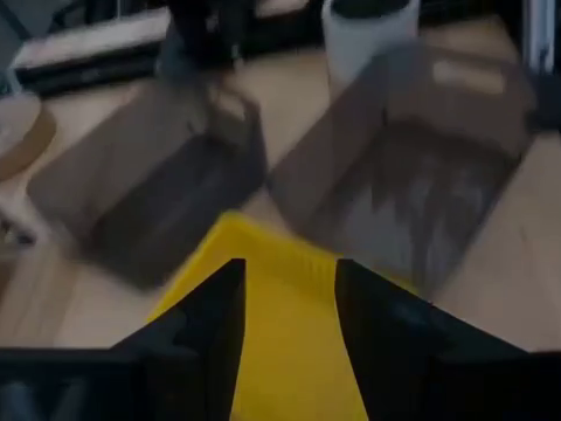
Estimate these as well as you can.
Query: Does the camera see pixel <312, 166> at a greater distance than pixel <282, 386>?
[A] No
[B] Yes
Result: [B]
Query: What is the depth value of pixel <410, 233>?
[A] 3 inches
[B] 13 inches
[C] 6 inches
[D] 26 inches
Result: [B]
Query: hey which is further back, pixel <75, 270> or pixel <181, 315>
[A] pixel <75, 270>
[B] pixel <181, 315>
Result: [A]
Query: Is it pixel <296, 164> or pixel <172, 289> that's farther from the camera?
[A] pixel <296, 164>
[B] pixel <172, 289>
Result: [A]
